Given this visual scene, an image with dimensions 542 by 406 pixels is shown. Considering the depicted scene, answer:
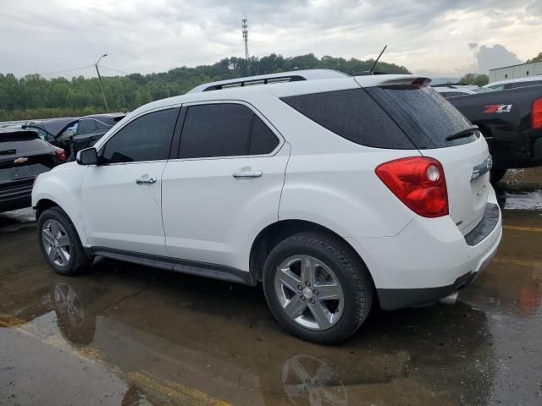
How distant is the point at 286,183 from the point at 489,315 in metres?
1.82

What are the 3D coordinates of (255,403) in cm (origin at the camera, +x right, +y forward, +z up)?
(-9, 245, -113)

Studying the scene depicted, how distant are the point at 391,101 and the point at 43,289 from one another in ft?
12.3

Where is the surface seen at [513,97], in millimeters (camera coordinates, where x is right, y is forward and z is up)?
(2941, 5238, 1278)

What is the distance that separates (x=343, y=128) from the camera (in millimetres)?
2730

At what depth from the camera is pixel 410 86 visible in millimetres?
2959

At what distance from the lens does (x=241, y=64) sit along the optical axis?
20.1 meters

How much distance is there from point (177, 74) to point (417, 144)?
4270 centimetres

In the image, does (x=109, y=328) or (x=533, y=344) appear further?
(x=109, y=328)

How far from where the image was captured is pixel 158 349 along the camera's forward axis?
3061 mm

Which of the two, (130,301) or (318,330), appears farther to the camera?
(130,301)

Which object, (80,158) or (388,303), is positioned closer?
(388,303)

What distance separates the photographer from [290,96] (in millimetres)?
2973

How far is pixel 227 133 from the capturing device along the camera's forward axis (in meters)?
3.21

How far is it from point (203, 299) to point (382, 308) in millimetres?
1733

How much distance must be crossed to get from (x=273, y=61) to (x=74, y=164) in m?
11.6

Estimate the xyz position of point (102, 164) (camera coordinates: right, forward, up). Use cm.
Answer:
(-156, 401, 36)

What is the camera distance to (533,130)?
5.07 metres

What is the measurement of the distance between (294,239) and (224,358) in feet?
3.04

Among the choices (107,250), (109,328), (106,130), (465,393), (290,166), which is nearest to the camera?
(465,393)

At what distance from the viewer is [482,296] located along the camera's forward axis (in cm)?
347

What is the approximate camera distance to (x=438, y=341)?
2908mm

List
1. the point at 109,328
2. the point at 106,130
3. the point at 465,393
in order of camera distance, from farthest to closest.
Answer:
the point at 106,130, the point at 109,328, the point at 465,393
